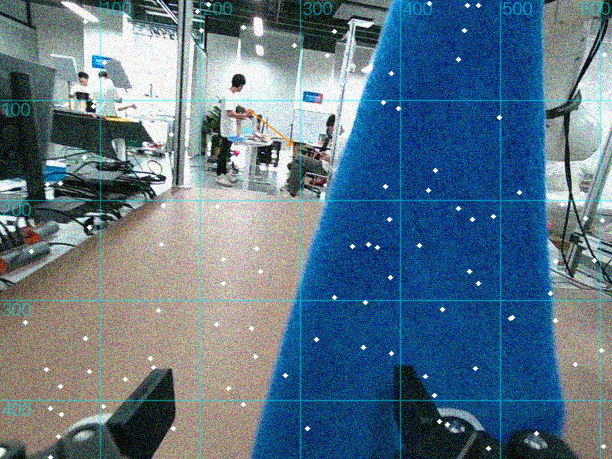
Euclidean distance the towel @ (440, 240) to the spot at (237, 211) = 1.11 metres
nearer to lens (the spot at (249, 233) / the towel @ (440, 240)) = the towel @ (440, 240)
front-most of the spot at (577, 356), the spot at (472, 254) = the spot at (472, 254)
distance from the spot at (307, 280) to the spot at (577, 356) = 0.61 metres
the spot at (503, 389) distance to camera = 0.16 metres
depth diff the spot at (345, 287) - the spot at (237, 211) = -1.06 metres
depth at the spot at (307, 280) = 0.17 metres
